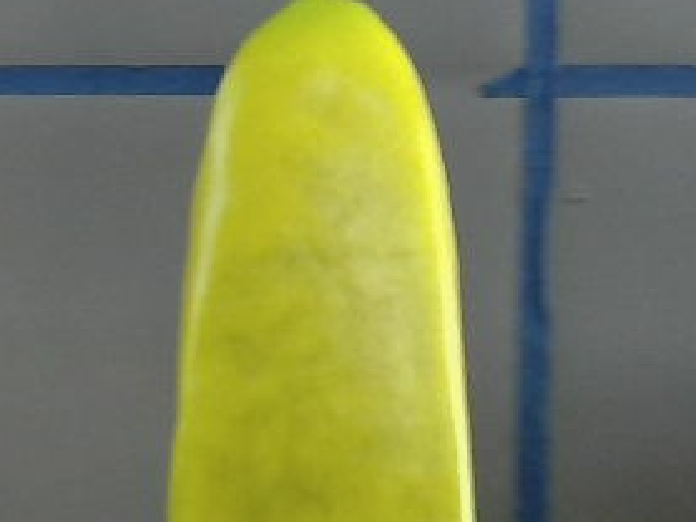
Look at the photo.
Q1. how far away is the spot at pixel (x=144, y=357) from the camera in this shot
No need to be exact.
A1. About 38 cm from the camera.

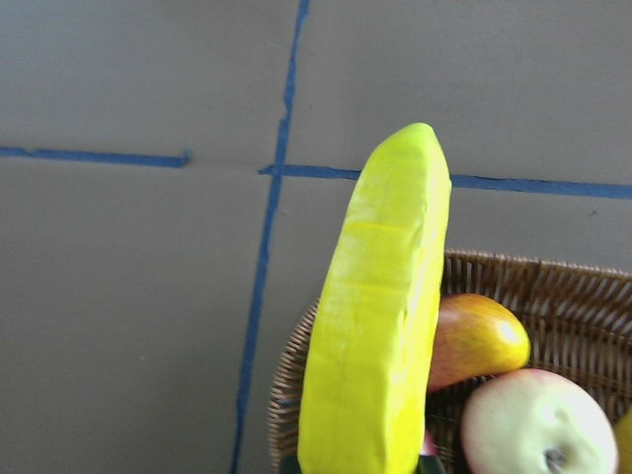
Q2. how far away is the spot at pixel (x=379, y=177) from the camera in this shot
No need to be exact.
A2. About 13 cm from the camera.

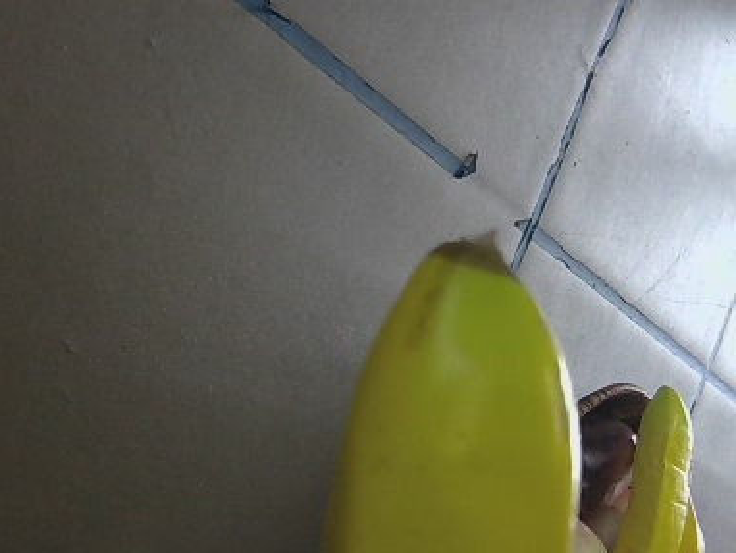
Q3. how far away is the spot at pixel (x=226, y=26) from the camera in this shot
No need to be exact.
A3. About 37 cm from the camera.

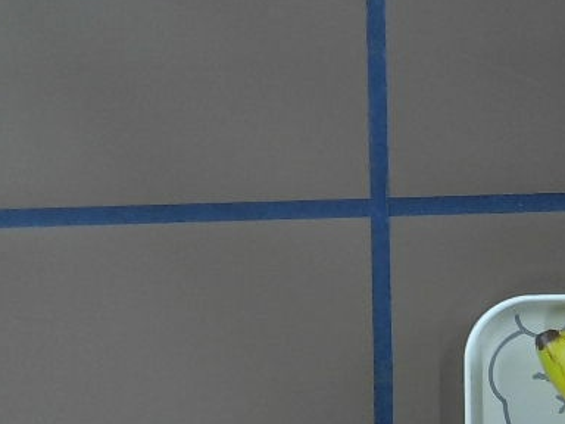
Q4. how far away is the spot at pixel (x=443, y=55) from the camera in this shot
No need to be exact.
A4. About 36 cm from the camera.

